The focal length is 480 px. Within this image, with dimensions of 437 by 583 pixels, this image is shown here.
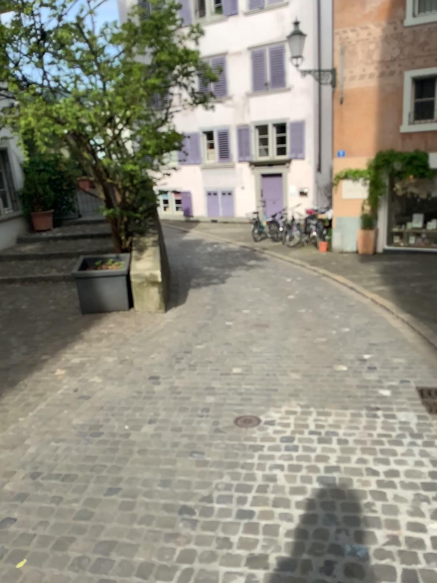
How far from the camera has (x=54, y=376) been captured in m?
4.24

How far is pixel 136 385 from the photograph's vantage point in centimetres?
394

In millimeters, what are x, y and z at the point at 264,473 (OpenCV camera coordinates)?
(254, 1030, 2604)

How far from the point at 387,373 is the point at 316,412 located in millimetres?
959

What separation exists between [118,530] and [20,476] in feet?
2.71

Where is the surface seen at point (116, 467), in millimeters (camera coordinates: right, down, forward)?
(-584, 1045, 2742)

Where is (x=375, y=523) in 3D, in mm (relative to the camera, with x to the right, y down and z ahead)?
(716, 1080, 2158)

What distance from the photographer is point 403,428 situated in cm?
300

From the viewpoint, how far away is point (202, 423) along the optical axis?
3207mm

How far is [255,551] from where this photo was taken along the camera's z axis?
2.05 m

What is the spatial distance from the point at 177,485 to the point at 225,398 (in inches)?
43.8

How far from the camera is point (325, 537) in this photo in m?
2.10

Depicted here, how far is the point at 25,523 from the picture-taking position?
230 centimetres

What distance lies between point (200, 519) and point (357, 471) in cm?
89

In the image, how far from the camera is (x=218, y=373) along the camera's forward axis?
4.12 meters

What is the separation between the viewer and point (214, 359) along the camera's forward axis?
176 inches

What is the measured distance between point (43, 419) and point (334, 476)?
2070 millimetres
